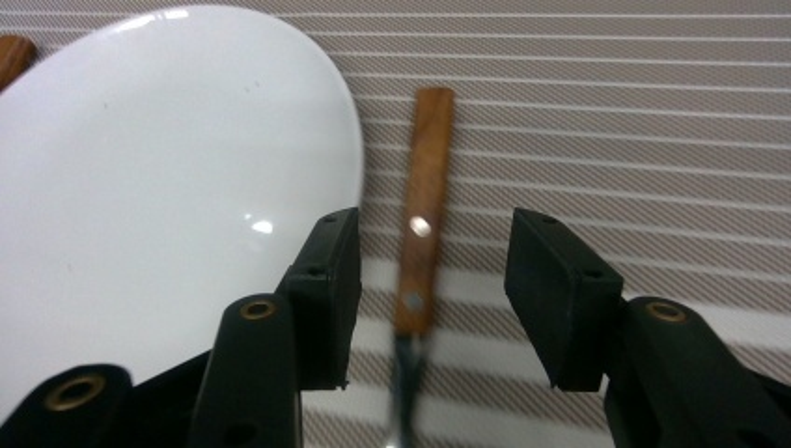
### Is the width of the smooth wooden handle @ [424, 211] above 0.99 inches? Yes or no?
no

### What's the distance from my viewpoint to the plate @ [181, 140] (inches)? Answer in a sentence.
Measured from the camera, the plate @ [181, 140] is 7.5 inches away.

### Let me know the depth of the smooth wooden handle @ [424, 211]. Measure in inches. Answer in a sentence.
Relative to the camera, the smooth wooden handle @ [424, 211] sits at a depth of 6.1 inches.

